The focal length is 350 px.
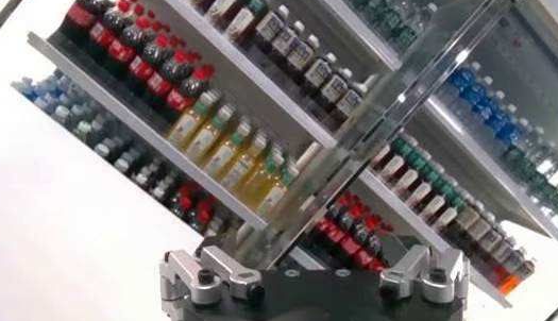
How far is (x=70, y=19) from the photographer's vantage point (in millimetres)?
1019

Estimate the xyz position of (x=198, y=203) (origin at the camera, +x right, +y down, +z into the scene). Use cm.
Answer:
(-27.9, 14.8, 123.0)

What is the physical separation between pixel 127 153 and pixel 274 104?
0.572m

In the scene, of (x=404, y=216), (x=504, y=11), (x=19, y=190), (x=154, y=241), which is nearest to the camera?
(x=19, y=190)

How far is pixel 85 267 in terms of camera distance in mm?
364

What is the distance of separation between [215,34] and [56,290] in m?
0.892

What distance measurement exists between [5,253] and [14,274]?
0.076 ft

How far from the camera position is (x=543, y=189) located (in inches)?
53.49

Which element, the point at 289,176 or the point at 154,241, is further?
the point at 289,176

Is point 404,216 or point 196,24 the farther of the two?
point 404,216

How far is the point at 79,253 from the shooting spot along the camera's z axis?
0.371 m

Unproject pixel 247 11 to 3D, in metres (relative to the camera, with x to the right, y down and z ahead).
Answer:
(-0.099, -0.467, 1.090)

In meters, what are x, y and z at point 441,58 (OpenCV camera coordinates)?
(0.495, -0.308, 1.041)

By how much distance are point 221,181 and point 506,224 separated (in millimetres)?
1568

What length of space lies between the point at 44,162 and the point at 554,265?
246.2 cm

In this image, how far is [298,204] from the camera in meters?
1.111

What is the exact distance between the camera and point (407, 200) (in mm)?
1275

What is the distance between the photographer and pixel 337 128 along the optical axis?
3.928 ft

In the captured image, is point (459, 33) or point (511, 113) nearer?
point (459, 33)

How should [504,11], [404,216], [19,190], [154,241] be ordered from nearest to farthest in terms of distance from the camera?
[19,190] < [154,241] < [504,11] < [404,216]

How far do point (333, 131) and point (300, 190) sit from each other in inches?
9.24

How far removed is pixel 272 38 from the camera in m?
1.124

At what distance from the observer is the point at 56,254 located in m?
0.350
